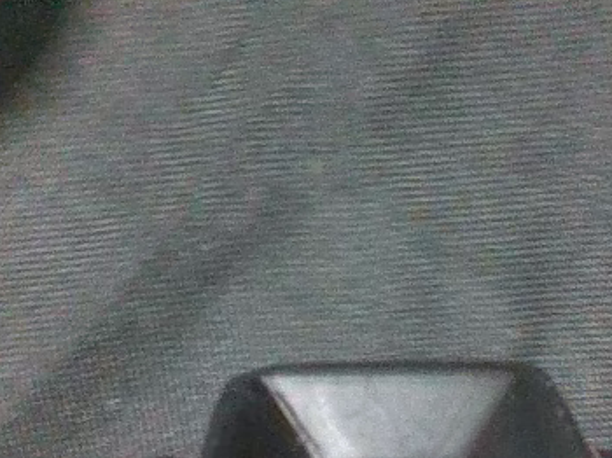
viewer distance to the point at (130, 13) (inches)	11
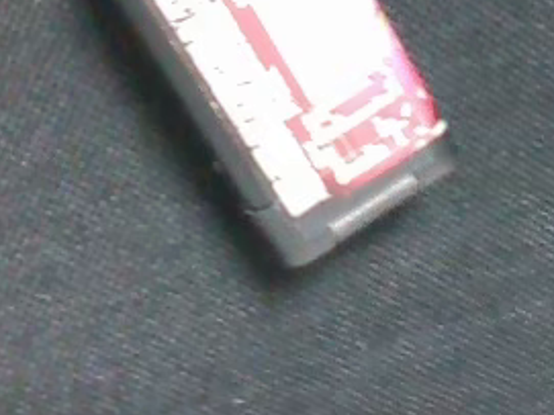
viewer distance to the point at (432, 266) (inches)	11
